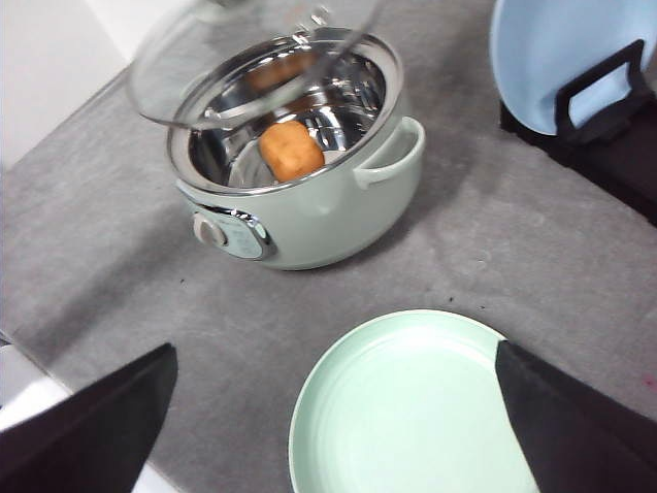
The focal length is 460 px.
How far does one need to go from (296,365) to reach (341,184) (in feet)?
0.566

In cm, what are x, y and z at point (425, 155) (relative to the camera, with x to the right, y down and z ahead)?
(11.2, -10.6, 53.9)

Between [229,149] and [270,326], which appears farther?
[229,149]

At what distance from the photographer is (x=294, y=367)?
0.430 meters

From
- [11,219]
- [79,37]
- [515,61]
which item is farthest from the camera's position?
[79,37]

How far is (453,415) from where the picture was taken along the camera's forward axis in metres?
0.360

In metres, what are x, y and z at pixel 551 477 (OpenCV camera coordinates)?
(0.047, 0.048, 0.098)

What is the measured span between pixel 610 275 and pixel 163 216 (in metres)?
0.506

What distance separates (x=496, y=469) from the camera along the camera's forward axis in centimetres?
33.1

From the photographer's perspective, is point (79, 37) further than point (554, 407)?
Yes

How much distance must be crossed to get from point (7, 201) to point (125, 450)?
796mm

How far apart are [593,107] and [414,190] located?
208 mm

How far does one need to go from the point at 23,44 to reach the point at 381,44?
1.281 metres

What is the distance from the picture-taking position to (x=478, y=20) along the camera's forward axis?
662mm

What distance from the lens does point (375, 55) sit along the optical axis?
45.8 centimetres

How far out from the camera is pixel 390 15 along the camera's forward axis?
73.9cm

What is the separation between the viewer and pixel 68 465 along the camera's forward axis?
0.263 feet

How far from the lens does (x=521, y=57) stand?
0.444 m

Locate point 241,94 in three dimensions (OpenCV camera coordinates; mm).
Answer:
(-98, -172, 529)

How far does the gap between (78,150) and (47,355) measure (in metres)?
0.379

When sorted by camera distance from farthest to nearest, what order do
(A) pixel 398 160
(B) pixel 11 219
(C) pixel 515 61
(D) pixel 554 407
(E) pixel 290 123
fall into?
(B) pixel 11 219
(E) pixel 290 123
(C) pixel 515 61
(A) pixel 398 160
(D) pixel 554 407

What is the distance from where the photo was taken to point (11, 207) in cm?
72.3
